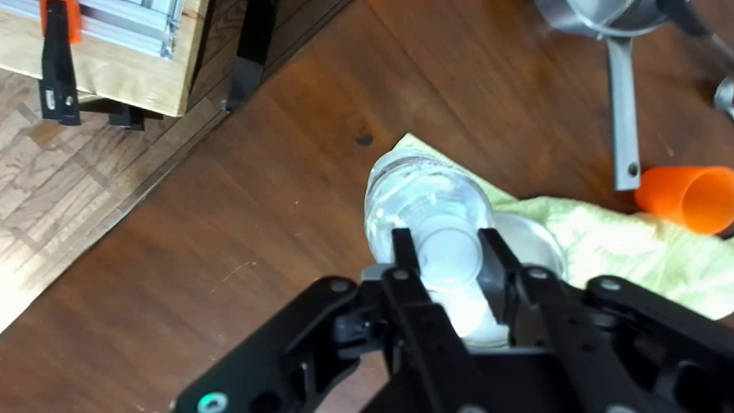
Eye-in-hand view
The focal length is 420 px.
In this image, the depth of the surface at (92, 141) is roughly 46.9 in.
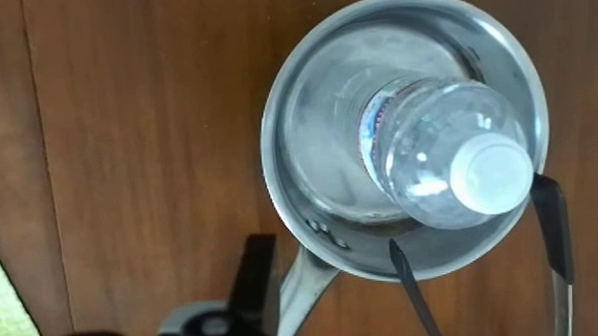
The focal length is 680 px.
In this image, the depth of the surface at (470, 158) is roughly 9.5 in.
